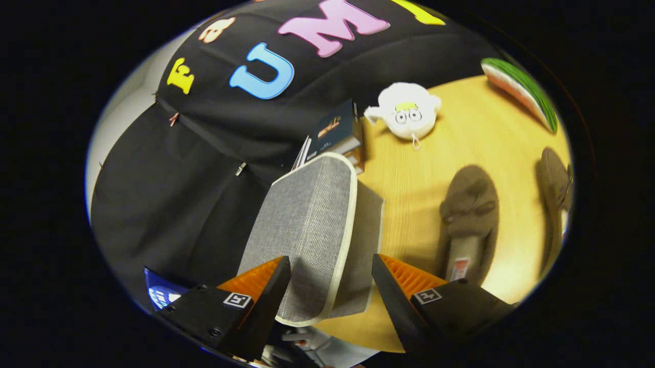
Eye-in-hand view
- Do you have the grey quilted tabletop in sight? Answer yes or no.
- No.
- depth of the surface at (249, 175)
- Approximately 1.102 m.
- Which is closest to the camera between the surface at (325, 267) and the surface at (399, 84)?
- That's the surface at (325, 267).
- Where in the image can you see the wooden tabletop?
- (430, 184)
